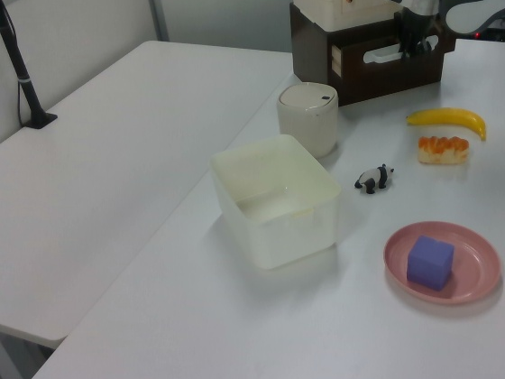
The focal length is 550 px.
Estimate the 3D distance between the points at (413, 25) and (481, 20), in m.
0.213
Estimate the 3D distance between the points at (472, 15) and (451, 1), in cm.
4.7
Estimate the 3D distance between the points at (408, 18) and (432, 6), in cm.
7.1
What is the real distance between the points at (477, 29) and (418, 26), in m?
0.190
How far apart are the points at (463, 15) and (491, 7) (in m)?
0.048
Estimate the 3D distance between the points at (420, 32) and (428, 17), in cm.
4.3
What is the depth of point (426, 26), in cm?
121.7
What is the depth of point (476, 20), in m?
1.024
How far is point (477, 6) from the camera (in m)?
1.006
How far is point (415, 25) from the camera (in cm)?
121.3
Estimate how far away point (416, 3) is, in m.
1.153
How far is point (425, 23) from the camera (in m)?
1.207
